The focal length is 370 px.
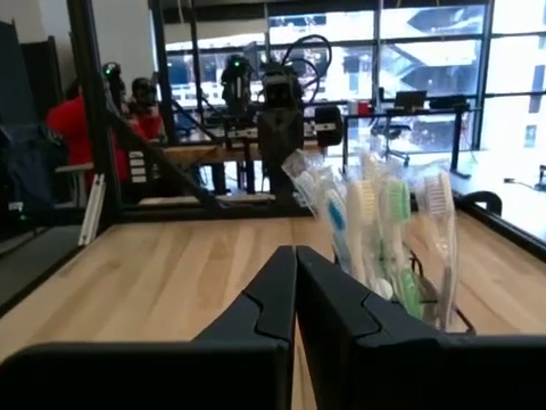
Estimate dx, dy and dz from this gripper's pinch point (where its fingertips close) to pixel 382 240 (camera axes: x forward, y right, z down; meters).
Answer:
(0.150, 0.068, 0.007)

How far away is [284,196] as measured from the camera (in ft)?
2.547

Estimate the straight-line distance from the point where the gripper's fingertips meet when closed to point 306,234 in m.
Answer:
0.580

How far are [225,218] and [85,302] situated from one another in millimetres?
348

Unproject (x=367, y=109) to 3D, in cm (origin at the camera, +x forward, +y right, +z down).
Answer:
(427.3, 108.8, -109.1)

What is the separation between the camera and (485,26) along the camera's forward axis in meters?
4.320

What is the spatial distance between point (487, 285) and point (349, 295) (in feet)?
1.646

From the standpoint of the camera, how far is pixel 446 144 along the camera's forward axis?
14.713 feet

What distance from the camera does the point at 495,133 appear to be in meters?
4.615

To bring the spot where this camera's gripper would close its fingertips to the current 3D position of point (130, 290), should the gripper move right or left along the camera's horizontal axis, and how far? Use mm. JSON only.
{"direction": "left", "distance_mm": 206}

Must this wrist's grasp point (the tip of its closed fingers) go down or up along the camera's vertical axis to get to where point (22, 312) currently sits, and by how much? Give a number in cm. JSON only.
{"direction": "down", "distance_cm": 12.0}

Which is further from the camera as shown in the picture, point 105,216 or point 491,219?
point 105,216

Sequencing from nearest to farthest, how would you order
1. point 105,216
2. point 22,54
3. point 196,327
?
point 196,327
point 105,216
point 22,54

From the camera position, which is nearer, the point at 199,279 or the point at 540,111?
the point at 199,279

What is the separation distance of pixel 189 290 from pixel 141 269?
0.113 metres

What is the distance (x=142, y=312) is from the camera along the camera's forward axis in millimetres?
455

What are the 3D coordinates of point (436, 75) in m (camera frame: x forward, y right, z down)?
(4.562, 2.003, -1.586)

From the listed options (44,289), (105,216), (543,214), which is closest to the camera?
(44,289)

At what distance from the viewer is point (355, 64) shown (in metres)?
4.595

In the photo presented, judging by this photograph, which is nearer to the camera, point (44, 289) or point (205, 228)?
point (44, 289)

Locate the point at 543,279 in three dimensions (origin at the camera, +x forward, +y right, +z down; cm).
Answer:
(49.6, 35.8, 9.9)

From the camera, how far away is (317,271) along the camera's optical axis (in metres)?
0.086

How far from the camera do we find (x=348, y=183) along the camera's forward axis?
25.2 cm

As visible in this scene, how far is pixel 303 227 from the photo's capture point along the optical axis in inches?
28.24

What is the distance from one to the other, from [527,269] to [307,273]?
0.566 metres

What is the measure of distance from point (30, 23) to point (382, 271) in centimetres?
402.1

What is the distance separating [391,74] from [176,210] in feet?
14.665
